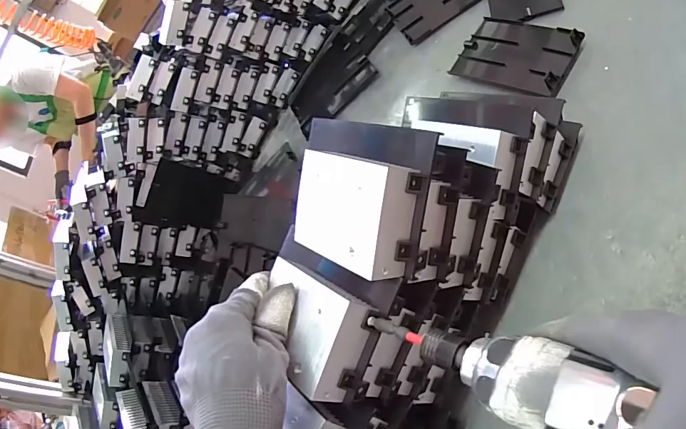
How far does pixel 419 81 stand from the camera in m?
0.498

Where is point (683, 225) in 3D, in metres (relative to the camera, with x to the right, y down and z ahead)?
(0.251, 0.002, 0.255)

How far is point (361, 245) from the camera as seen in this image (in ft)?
0.798

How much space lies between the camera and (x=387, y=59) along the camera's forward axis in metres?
0.555

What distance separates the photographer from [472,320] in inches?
12.02

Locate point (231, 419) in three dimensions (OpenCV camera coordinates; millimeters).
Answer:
(-63, 99, 202)

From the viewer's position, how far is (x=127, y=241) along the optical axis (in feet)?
1.949

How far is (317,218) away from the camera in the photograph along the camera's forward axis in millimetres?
276

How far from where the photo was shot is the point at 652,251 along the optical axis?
26.6 cm

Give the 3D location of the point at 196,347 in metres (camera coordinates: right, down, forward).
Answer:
(-0.086, 0.070, 0.229)

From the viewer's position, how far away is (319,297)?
0.256m

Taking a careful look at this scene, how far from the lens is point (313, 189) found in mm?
282
